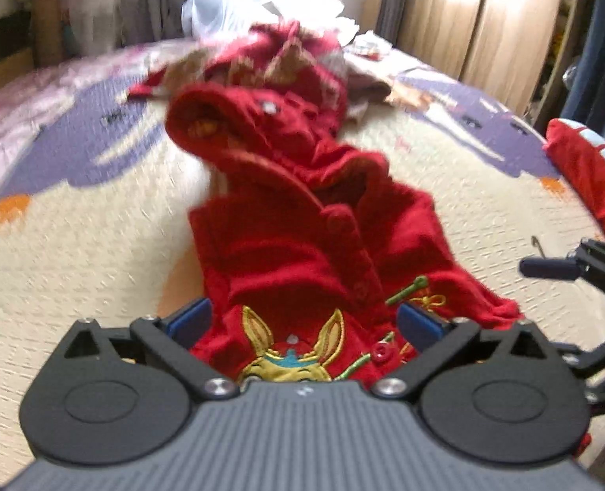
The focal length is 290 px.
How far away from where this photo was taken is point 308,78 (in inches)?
16.14

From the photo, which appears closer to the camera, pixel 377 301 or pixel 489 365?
pixel 489 365

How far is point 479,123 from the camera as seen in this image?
523 mm

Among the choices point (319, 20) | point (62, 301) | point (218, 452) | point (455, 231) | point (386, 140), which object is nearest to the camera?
point (218, 452)

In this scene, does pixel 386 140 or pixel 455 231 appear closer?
pixel 455 231

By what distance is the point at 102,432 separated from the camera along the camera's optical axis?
40 mm

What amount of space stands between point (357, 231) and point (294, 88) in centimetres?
30.6

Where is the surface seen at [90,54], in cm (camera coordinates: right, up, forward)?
(-105.8, 92.7, 91.5)

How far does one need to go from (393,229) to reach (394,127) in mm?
275

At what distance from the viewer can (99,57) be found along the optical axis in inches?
33.44

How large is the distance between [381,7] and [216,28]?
3.936 ft

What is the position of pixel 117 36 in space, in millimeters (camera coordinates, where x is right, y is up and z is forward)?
(-930, 1023, 949)

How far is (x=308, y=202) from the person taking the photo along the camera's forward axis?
8.76 inches

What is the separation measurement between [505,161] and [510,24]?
102.6cm

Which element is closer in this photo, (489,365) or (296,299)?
(489,365)

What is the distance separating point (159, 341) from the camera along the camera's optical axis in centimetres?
7.8

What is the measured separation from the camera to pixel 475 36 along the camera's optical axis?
97.1 cm

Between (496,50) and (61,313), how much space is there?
161.2 centimetres

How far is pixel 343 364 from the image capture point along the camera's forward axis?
174 mm

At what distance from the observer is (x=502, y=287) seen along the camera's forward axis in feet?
0.801

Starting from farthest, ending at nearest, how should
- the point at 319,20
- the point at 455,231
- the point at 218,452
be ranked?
1. the point at 319,20
2. the point at 455,231
3. the point at 218,452

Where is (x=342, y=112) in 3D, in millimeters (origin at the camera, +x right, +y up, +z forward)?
(61, 203, 413)

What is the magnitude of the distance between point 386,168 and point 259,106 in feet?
0.479
